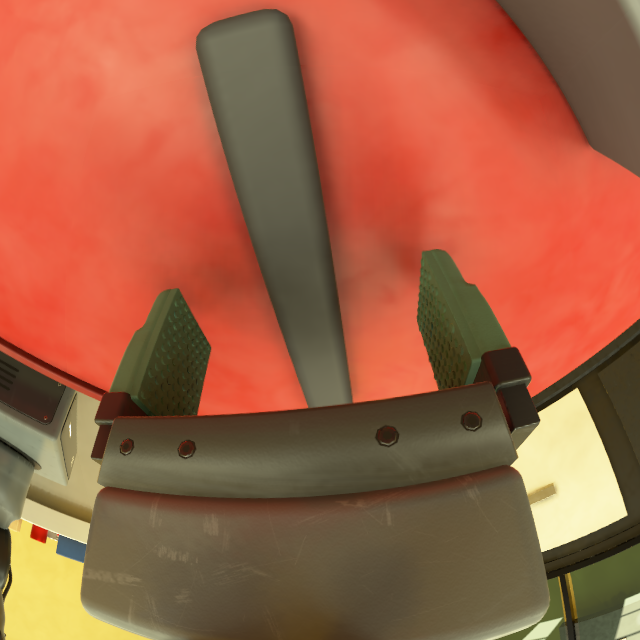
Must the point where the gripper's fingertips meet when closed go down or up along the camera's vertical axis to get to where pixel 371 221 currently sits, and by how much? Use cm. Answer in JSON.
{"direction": "up", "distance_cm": 3.3}

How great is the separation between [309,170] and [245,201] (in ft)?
0.08

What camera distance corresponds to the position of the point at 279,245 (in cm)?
11.5

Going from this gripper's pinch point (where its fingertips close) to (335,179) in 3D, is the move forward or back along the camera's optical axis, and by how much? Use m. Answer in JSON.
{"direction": "back", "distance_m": 0.018}

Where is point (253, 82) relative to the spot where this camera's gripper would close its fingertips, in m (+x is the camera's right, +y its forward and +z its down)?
(-0.012, -0.057, -0.061)

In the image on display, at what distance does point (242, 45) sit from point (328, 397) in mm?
176

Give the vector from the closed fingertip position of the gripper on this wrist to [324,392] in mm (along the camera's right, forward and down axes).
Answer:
(9, 54, 49)

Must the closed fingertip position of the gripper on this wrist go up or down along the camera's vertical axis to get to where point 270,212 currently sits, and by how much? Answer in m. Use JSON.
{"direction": "up", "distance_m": 0.030}

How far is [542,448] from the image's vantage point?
5.181 ft

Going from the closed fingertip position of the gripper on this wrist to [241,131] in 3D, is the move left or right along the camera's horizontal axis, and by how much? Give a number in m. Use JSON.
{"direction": "left", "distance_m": 0.017}

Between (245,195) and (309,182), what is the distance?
22 millimetres

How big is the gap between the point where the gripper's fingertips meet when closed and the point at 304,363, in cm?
4.4

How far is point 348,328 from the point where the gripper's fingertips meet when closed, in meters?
0.05

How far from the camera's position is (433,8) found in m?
0.07

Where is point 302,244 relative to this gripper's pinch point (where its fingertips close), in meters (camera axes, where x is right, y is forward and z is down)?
(0.001, -0.016, -0.021)

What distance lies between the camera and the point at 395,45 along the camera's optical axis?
7.7 cm

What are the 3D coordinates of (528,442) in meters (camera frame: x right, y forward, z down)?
(1.336, 1.679, 0.785)

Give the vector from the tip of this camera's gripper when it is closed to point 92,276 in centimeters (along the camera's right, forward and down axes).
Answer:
(-10.9, 0.5, -1.6)

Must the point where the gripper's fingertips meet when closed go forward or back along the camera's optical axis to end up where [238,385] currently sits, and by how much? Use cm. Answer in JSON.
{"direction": "forward", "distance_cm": 7.3}

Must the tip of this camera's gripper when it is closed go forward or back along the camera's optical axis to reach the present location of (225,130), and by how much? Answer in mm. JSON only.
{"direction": "back", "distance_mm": 46}
